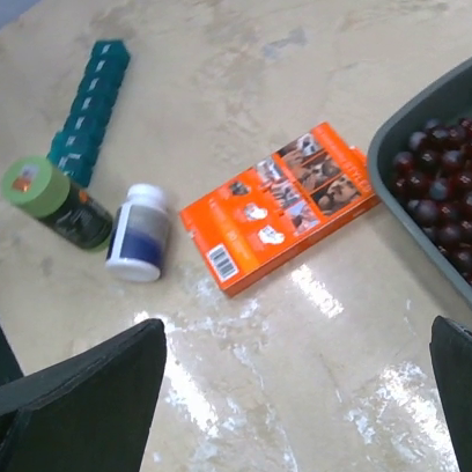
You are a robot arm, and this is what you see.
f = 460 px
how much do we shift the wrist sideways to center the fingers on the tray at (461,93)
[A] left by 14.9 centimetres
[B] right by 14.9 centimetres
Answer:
B
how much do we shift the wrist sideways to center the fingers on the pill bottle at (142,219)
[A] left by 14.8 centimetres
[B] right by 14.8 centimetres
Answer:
A
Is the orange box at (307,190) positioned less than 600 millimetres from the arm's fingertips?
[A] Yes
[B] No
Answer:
A
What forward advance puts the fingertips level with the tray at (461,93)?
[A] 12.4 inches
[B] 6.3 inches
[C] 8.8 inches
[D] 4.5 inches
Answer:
A
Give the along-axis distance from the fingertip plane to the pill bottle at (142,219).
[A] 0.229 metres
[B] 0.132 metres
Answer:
A
